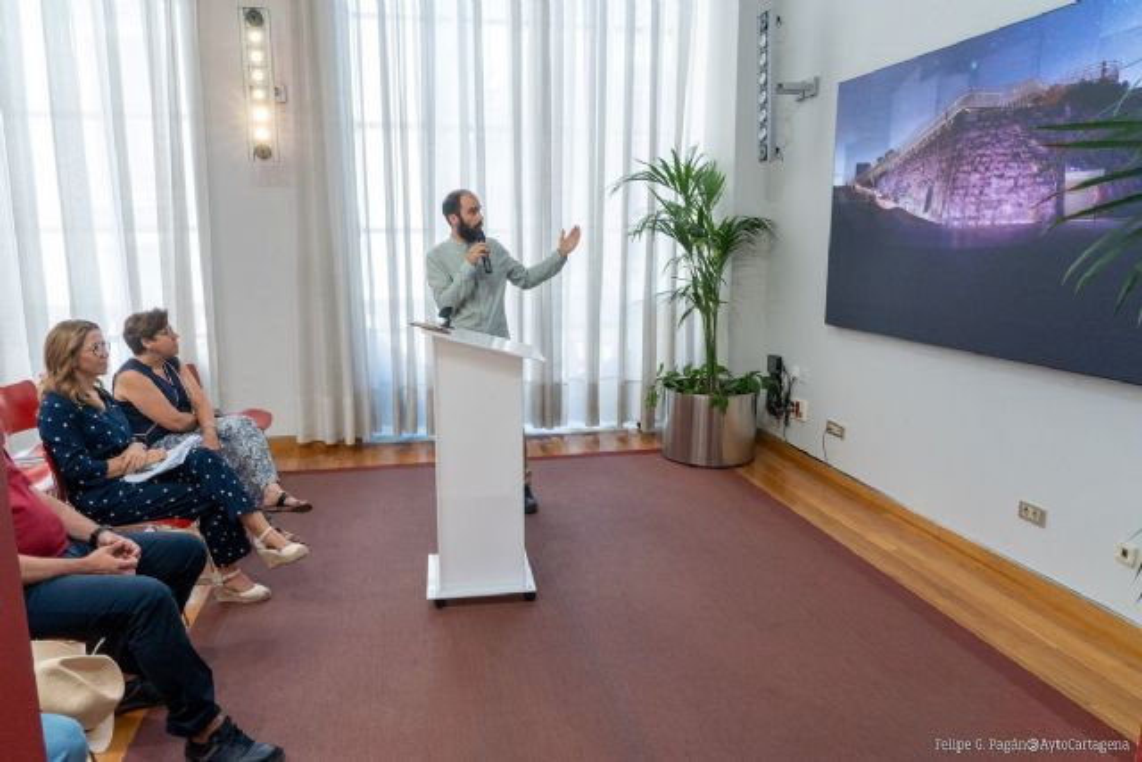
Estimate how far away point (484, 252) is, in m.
3.445
